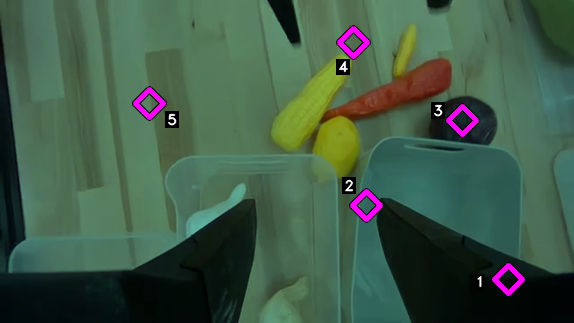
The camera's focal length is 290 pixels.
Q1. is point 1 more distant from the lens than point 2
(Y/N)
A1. N

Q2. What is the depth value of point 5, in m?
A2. approximately 0.312 m

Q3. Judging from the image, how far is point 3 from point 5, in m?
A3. approximately 0.325 m

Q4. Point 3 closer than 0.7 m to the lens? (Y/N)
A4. Y

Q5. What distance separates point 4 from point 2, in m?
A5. approximately 0.187 m

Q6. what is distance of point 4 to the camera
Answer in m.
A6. approximately 0.335 m

